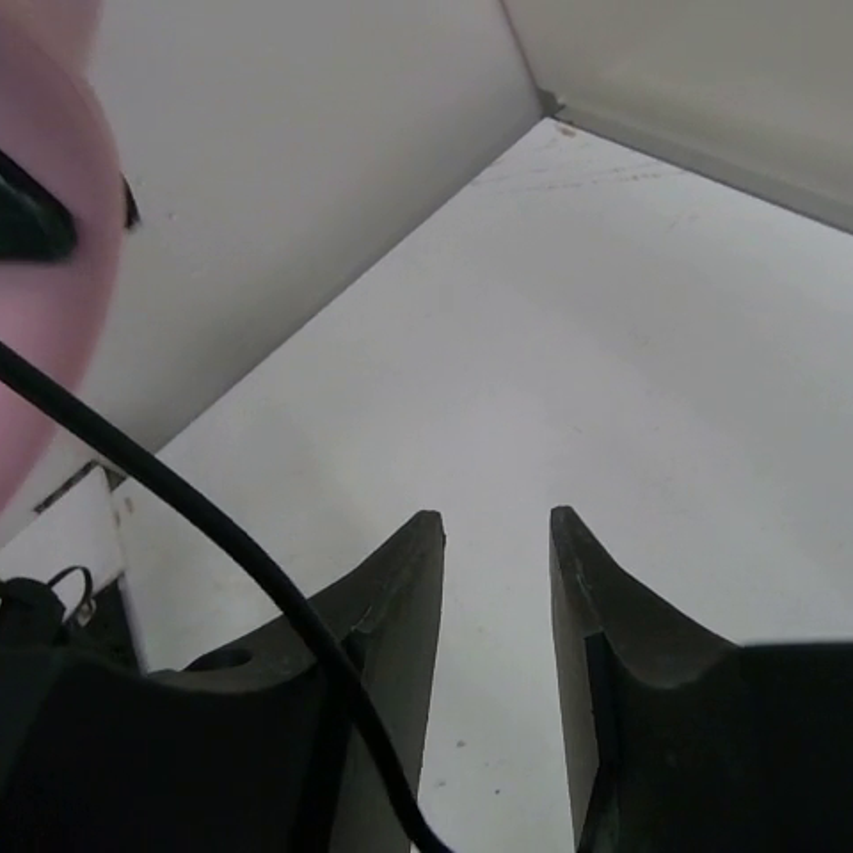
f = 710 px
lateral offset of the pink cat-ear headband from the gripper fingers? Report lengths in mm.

83 left

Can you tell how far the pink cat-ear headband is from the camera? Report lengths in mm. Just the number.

122

